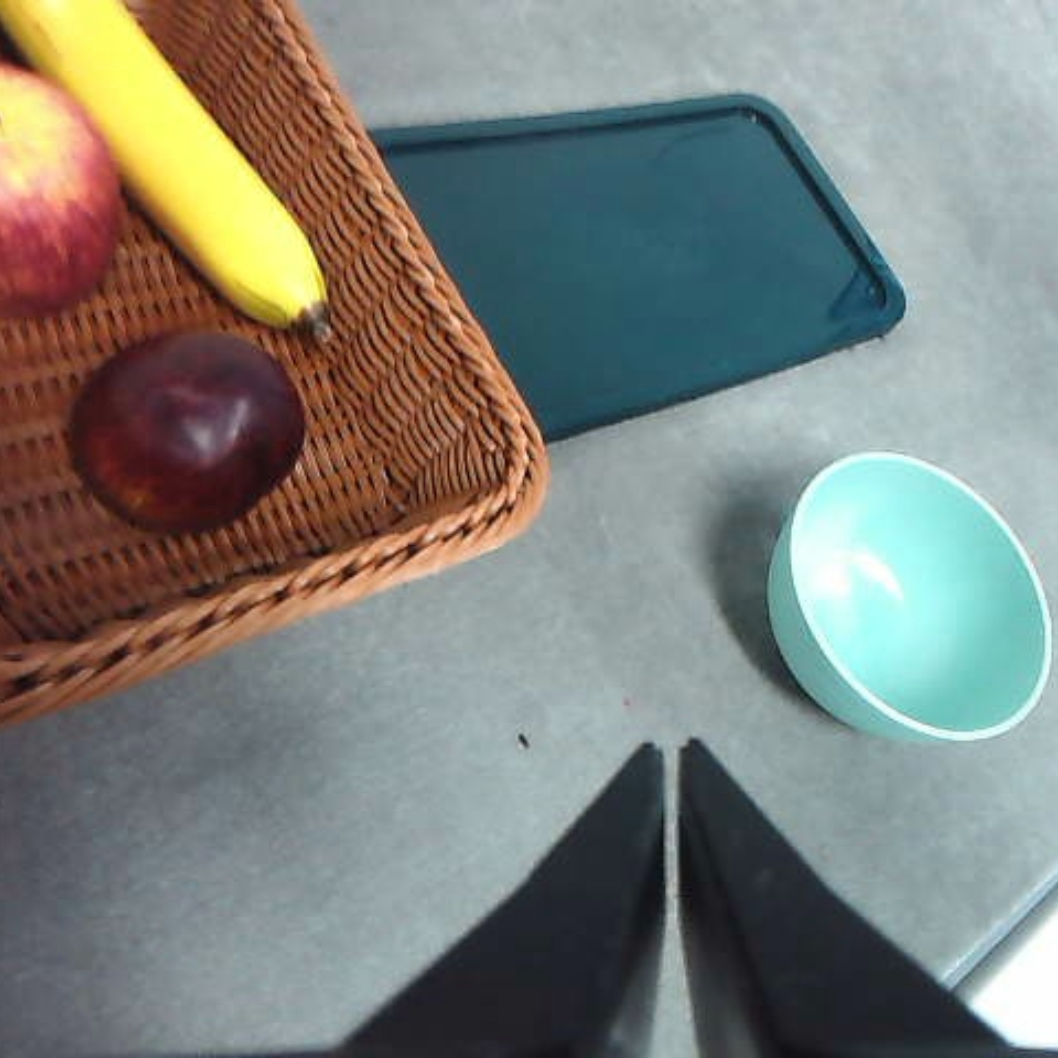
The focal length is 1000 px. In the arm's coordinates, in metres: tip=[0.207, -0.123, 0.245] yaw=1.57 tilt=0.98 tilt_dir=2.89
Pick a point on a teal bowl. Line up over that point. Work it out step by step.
Teal bowl: pixel (915, 598)
Spot straight below the gripper: (414, 1019)
Error right in the picture ≈ 0.198 m
Error up in the picture ≈ 0.178 m
Picture right, in the arm's axes = (cos(yaw), sin(yaw)) = (cos(1.57), sin(1.57)) = (0.001, 1.000)
Picture up, in the arm's axes = (-sin(yaw), cos(yaw)) = (-1.000, 0.001)
Move = error right × picture right + error up × picture up = 0.198 × (0.001, 1.000) + 0.178 × (-1.000, 0.001) = (-0.178, 0.198) m
Target = tip + move = (0.207, -0.123) + (-0.178, 0.198) = (0.029, 0.075) m
Length of the move = √((-0.178)² + 0.198²) = 0.266 m
Lined up before the move (within 0.02 m)? 0.266 ≥ 0.02, so no
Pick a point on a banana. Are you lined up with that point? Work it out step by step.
Banana: pixel (175, 155)
Spot straight below the gripper: (414, 1019)
Error right in the picture ≈ -0.124 m
Error up in the picture ≈ 0.253 m
Picture right, in the arm's axes = (cos(yaw), sin(yaw)) = (cos(1.57), sin(1.57)) = (0.001, 1.000)
Picture up, in the arm's axes = (-sin(yaw), cos(yaw)) = (-1.000, 0.001)
Move = error right × picture right + error up × picture up = -0.124 × (0.001, 1.000) + 0.253 × (-1.000, 0.001) = (-0.253, -0.124) m
Target = tip + move = (0.207, -0.123) + (-0.253, -0.124) = (-0.046, -0.247) m
Length of the move = √((-0.253)² + (-0.124)²) = 0.282 m
Lined up (within 0.02 m)? 0.282 ≥ 0.02, so no
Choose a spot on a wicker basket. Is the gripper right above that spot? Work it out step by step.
Wicker basket: pixel (426, 386)
Spot straight below the gripper: (414, 1019)
Error right in the picture ≈ -0.030 m
Error up in the picture ≈ 0.194 m
Picture right, in the arm's axes = (cos(yaw), sin(yaw)) = (cos(1.57), sin(1.57)) = (0.001, 1.000)
Picture up, in the arm's axes = (-sin(yaw), cos(yaw)) = (-1.000, 0.001)
Move = error right × picture right + error up × picture up = -0.030 × (0.001, 1.000) + 0.194 × (-1.000, 0.001) = (-0.194, -0.030) m
Target = tip + move = (0.207, -0.123) + (-0.194, -0.030) = (0.013, -0.153) m
Length of the move = √((-0.194)² + (-0.030)²) = 0.196 m
Lined up (within 0.02 m)? 0.196 ≥ 0.02, so no
